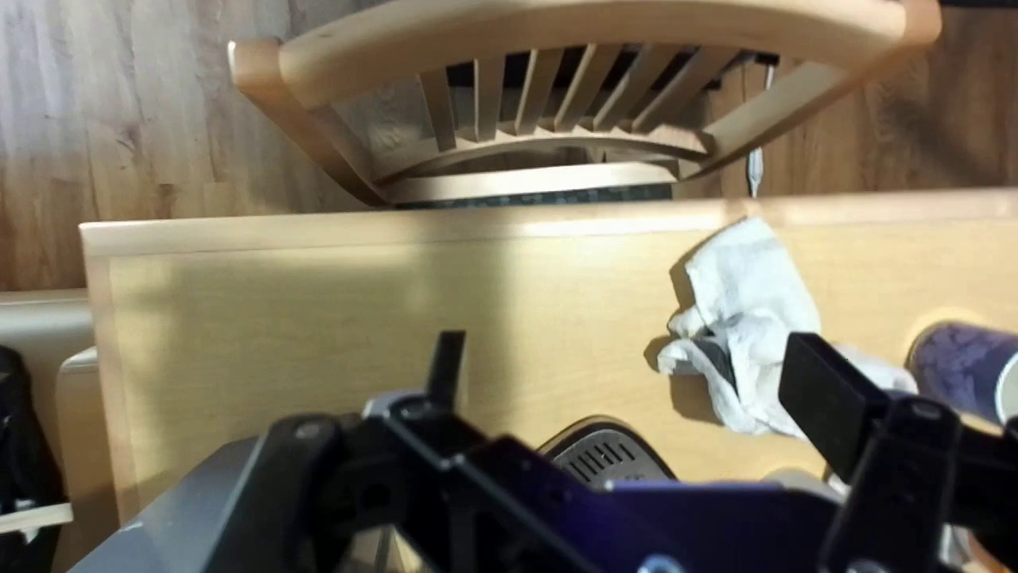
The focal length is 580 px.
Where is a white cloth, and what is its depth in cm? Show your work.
Pixel: (754, 307)
Endpoints: (727, 426), (756, 218)
Size in pixels = sqrt((756 - 727)^2 + (426 - 218)^2) = 210 px
Real size: about 17.2 cm
Depth = focal length * real size / size in pixels = 580 * 17.2 / 210 = 47.5 cm
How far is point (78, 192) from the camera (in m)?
1.200
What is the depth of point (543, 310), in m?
0.492
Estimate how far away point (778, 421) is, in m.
0.438
